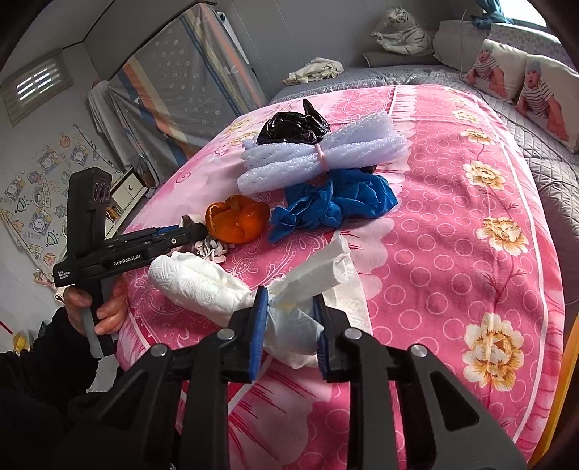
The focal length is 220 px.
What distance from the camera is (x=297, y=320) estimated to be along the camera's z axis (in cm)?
9.7

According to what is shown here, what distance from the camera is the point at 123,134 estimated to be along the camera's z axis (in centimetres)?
200.1

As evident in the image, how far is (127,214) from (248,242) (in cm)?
289.6

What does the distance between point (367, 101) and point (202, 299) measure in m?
0.460

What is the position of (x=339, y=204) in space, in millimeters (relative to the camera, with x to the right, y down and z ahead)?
(41, -25, 178)

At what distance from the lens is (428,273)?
125 millimetres

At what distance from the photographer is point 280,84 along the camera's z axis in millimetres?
1962

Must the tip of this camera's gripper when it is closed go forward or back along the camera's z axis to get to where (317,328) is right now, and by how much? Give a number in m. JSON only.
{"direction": "back", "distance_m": 0.041}

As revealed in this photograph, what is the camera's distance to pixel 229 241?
215 millimetres

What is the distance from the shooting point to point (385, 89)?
39.4cm

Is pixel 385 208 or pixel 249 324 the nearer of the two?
pixel 249 324

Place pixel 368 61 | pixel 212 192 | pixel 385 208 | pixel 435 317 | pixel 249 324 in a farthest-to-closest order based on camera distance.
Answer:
pixel 368 61 → pixel 212 192 → pixel 385 208 → pixel 435 317 → pixel 249 324

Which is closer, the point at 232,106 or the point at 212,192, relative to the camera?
the point at 212,192

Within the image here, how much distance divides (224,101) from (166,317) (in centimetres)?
205.1

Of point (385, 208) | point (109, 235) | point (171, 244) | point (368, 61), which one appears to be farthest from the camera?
point (109, 235)

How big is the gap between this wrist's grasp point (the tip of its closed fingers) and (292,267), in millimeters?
50

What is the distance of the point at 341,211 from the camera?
0.180 m

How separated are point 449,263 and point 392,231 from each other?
0.176 feet

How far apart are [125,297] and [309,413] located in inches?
8.86

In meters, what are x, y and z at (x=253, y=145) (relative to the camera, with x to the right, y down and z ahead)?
(-0.055, -0.139, 0.322)

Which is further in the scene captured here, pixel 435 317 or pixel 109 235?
pixel 109 235

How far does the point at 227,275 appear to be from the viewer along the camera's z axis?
15.3 centimetres

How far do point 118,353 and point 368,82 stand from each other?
157.1cm

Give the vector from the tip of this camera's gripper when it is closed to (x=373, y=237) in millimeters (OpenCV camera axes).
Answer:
(65, -35, 38)

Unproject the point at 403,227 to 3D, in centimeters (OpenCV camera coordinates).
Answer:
(9.0, -0.6, 15.9)

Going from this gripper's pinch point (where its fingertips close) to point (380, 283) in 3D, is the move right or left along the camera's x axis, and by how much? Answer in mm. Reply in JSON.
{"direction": "right", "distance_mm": 60}

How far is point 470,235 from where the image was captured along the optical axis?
12.2cm
